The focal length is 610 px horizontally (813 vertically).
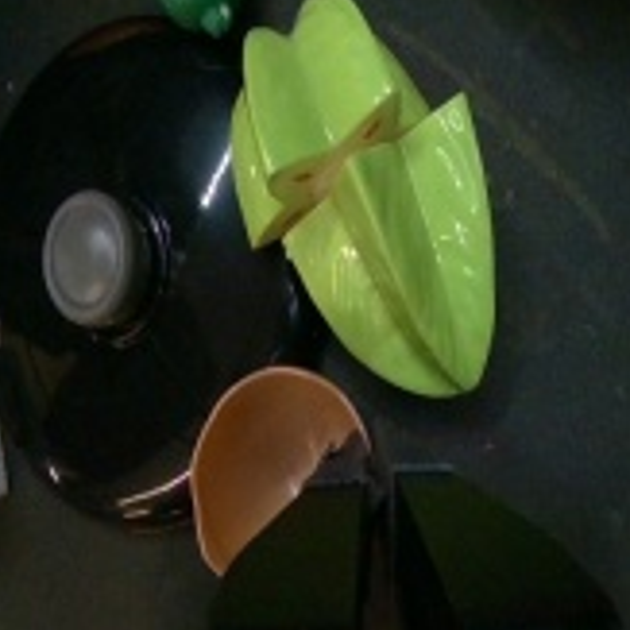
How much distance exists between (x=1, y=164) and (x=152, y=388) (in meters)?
0.075

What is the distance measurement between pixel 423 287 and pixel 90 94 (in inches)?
4.47

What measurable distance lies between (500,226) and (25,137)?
0.472 feet

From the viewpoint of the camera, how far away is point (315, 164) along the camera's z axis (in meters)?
0.134

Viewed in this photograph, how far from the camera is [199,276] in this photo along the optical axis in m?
0.172

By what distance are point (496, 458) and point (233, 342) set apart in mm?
76

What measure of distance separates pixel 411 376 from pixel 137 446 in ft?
0.270

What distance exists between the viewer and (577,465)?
0.155 meters

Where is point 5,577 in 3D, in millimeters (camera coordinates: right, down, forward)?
(-102, 65, 200)

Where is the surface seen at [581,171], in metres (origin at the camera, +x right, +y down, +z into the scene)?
(0.071, -0.029, 0.162)

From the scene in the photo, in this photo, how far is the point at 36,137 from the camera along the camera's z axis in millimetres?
192

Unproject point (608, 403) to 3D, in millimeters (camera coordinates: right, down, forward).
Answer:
(77, 17, 154)

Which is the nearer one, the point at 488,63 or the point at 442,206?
the point at 442,206

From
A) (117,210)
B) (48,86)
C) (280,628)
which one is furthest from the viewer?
(48,86)

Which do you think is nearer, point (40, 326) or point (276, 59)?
point (276, 59)

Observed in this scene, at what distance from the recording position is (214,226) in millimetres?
171

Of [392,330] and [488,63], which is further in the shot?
[488,63]

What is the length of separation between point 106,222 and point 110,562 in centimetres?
8.1

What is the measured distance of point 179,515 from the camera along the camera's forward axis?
0.175 metres

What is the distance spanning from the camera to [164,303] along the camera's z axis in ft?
0.570

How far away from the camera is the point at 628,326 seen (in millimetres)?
155

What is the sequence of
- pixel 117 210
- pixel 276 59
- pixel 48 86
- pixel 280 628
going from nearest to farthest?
pixel 280 628 < pixel 276 59 < pixel 117 210 < pixel 48 86

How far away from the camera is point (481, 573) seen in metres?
0.079
